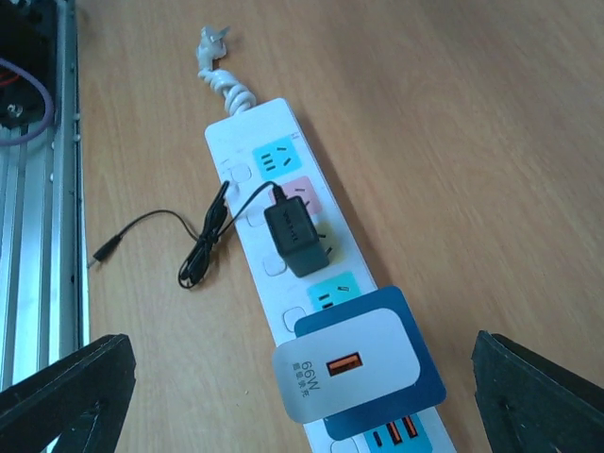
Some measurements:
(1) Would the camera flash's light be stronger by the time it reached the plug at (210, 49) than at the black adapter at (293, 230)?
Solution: no
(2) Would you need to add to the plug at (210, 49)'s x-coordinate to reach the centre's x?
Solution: yes
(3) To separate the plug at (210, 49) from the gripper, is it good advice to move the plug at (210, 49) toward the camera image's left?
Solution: yes
